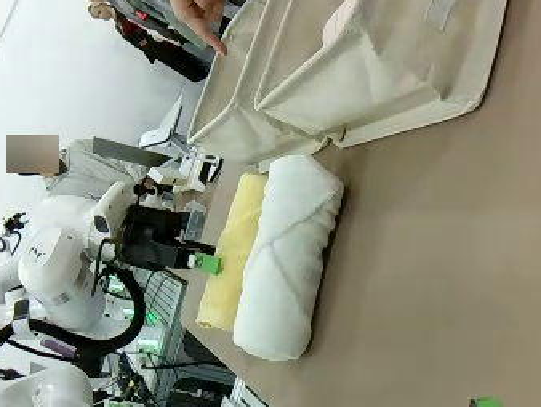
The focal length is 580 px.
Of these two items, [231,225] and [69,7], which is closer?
[231,225]

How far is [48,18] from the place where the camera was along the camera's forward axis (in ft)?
16.41

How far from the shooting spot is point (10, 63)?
189.02 inches

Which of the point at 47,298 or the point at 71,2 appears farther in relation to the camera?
the point at 71,2

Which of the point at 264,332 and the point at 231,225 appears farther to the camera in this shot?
the point at 231,225

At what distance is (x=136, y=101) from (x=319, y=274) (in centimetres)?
480.8

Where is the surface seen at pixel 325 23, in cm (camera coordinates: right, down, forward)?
(6.6, -22.6, 69.9)

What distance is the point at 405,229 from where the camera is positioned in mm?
500

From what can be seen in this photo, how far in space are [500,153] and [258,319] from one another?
0.29 metres

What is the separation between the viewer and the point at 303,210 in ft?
1.97

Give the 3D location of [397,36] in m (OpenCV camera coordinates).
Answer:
(0.096, -0.130, 0.428)

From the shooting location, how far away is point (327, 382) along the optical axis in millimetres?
540

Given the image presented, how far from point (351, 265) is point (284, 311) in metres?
0.08

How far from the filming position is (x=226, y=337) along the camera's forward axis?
878 mm

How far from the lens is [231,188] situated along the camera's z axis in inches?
45.13

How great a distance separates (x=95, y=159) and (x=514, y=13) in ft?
8.92

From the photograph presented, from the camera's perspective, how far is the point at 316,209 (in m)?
0.60

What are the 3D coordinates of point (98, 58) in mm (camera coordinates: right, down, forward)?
(-1585, -1348, 5088)

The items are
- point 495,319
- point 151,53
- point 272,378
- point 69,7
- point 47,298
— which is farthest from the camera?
point 69,7

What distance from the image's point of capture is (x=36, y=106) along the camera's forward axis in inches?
190.06

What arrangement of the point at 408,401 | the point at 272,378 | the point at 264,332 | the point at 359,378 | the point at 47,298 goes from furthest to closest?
the point at 47,298 → the point at 272,378 → the point at 264,332 → the point at 359,378 → the point at 408,401

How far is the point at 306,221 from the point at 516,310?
0.29 m

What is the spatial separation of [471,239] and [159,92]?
506.3 cm
